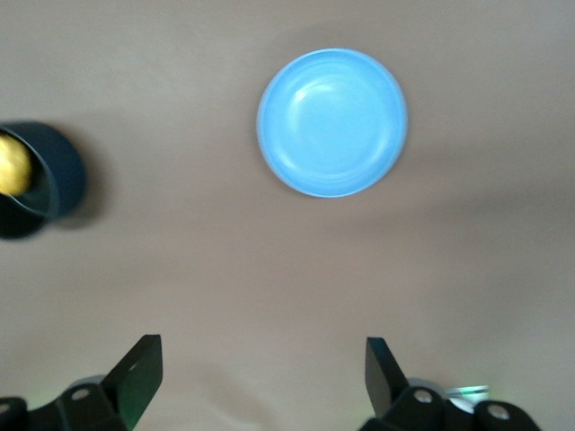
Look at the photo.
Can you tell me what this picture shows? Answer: A light blue plate and a dark cup-like container with something yellow inside sit on a plain pale surface, with two black gripper fingers at the bottom edge.
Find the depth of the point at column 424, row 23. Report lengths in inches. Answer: 17.7 inches
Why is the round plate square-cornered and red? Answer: It's actually round and light blue.
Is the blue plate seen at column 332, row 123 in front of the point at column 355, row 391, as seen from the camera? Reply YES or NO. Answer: YES
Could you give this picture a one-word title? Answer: Tableware
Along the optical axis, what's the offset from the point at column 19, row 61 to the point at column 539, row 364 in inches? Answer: 3.7 inches
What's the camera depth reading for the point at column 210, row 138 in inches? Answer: 20.3 inches
